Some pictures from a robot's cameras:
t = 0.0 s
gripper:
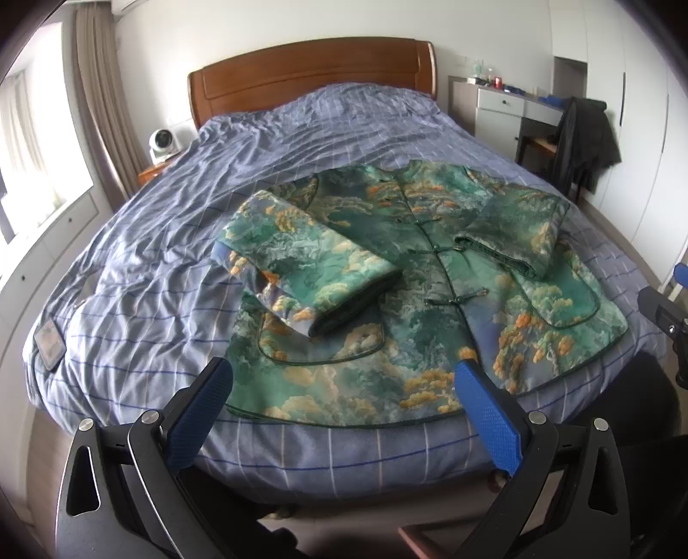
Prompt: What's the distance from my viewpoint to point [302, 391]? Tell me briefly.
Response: I'd say 9.3 inches.

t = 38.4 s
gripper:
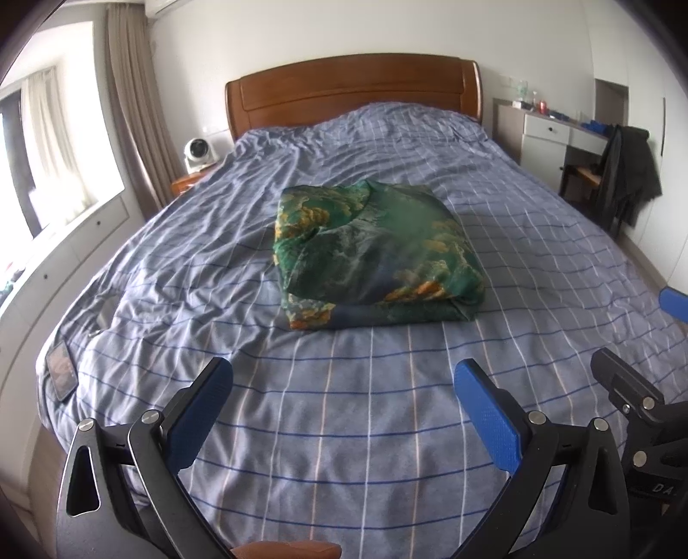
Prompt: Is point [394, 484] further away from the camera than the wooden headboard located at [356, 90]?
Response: no

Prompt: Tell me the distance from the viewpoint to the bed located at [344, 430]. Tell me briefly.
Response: That's 9.1 inches.

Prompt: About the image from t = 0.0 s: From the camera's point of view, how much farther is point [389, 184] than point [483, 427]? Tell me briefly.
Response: It's 18.5 inches farther away.

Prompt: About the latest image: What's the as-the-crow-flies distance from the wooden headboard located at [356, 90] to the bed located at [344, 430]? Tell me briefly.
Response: roughly 72.8 inches

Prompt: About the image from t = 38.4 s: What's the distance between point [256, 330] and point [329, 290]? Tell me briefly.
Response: Around 5.3 inches.

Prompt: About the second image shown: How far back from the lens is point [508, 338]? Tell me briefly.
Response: I'd say 10.7 inches.

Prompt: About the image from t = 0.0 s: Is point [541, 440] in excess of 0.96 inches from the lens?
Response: yes

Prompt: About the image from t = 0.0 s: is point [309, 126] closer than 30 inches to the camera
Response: no

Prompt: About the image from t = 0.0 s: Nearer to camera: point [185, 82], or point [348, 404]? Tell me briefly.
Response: It looks like point [348, 404] is nearer.

